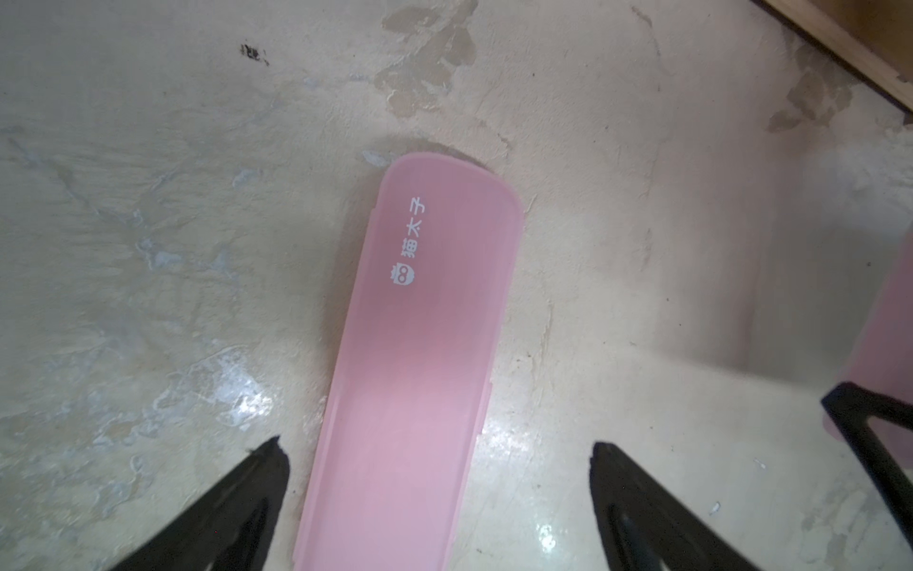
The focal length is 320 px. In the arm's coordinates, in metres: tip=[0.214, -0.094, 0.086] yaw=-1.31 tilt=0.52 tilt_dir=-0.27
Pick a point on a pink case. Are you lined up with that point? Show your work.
Pink case: pixel (410, 389)
Where the gripper would land: (411, 391)
Error right in the image ≈ 0.000 m
Error up in the image ≈ 0.000 m
Image right, in the arm's axes = (cos(yaw), sin(yaw)) = (cos(-1.31), sin(-1.31)) = (0.258, -0.966)
Image up, in the arm's axes = (-sin(yaw), cos(yaw)) = (0.966, 0.258)
Move = error right × image right + error up × image up = 0.000 × (0.258, -0.966) + 0.000 × (0.966, 0.258) = (0.000, 0.000) m
Target = tip + move = (0.214, -0.094) + (0.000, 0.000) = (0.214, -0.094) m
Length of the move = √(0.000² + 0.000²) = 0.000 m
Lined up (within 0.02 m)? 0.000 < 0.02, so yes
